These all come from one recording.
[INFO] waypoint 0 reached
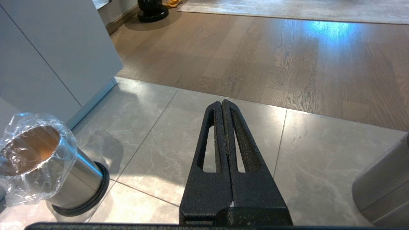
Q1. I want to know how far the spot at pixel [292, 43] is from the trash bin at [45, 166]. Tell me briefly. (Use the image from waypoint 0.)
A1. 1.44 metres

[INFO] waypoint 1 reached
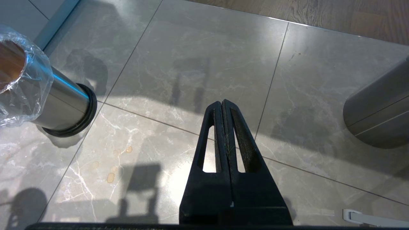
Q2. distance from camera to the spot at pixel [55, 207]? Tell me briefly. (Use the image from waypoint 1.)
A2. I'd say 0.68 metres.

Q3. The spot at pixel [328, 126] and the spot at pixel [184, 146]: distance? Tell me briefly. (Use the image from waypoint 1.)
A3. Around 0.49 metres.

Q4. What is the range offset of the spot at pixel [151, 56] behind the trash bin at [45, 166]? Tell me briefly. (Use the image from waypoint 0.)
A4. Just about 0.84 metres.

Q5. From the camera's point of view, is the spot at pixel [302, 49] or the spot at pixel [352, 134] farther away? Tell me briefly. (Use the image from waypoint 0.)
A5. The spot at pixel [302, 49] is deeper.

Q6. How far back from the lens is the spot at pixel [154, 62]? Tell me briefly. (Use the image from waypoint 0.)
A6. Approximately 1.35 metres.

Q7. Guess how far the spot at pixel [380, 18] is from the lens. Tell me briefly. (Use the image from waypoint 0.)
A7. About 1.46 metres from the camera.

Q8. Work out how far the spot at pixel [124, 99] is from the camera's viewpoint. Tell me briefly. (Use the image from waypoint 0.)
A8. The depth is 1.14 metres.

